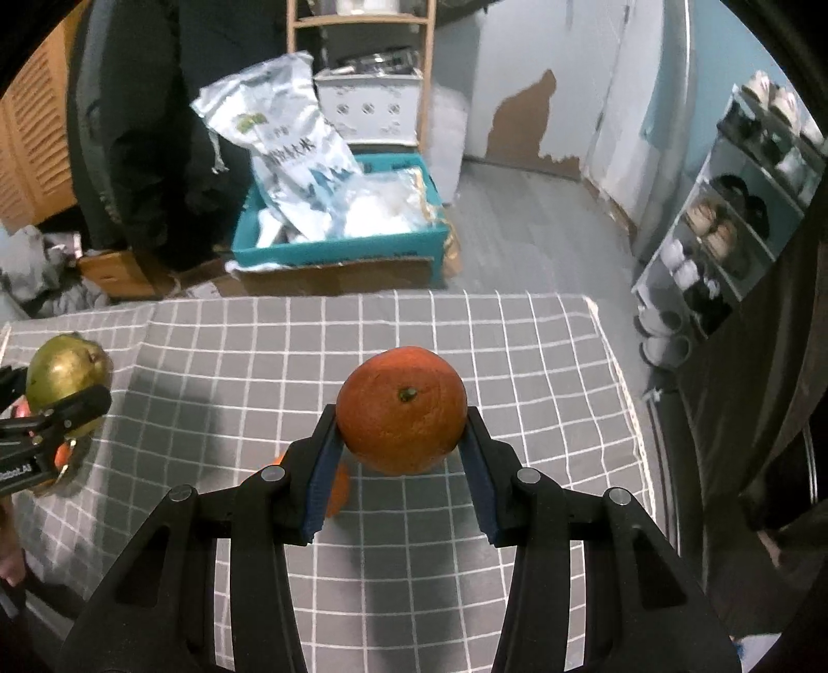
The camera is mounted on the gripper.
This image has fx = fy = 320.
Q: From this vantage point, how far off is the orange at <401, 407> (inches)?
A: 3.6 inches
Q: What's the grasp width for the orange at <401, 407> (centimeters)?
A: 4.3 centimeters
